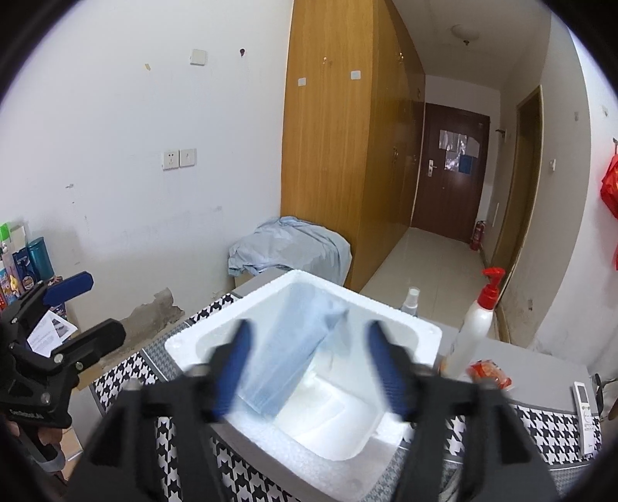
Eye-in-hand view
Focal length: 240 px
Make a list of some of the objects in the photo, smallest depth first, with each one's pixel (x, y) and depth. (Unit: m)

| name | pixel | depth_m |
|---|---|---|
| white foam box | [334, 437] | 0.223 |
| white red pump bottle | [476, 325] | 0.237 |
| red plastic snack package | [478, 370] | 0.289 |
| wooden wardrobe | [354, 106] | 1.091 |
| light blue cloth | [285, 243] | 1.334 |
| red fire extinguisher | [478, 231] | 2.775 |
| brown door | [452, 167] | 2.838 |

